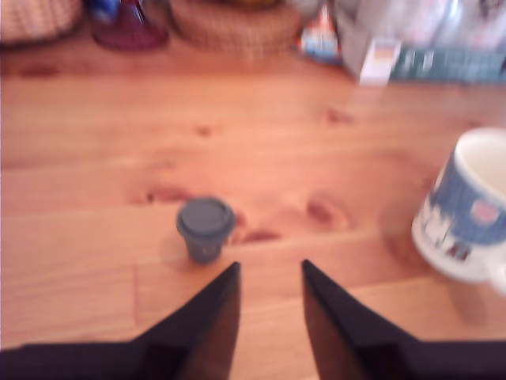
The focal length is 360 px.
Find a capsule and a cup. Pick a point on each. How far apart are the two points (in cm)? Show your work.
Capsule: at (205, 228), depth ≈ 21.4 cm
Cup: at (466, 207), depth ≈ 22.7 cm
Gap across the image ≈ 16.3 cm
Depth gap = 22.7 − 21.4 = 1.3 cm
Distance = √(gap across the image² + depth gap²) = √(16.3² + 1.3²) = 16.4 cm
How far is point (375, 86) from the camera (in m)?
0.465
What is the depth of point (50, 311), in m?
0.214
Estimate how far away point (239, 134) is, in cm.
35.9
